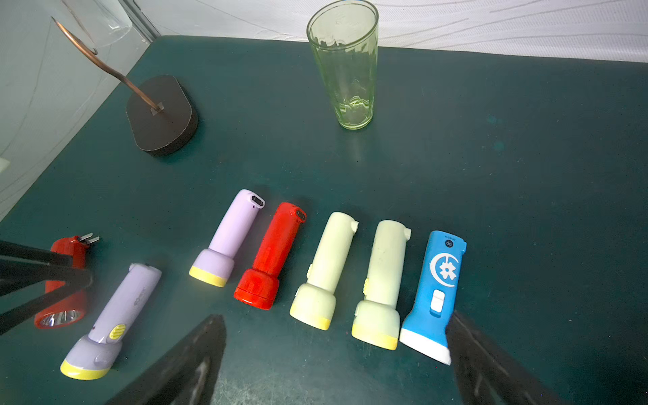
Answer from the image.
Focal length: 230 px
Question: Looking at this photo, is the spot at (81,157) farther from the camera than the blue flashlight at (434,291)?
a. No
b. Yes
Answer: b. Yes

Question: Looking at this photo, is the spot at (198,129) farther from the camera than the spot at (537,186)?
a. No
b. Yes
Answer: b. Yes

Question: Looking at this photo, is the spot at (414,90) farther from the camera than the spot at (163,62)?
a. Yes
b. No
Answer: b. No

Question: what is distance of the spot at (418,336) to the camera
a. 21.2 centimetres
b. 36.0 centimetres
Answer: a. 21.2 centimetres

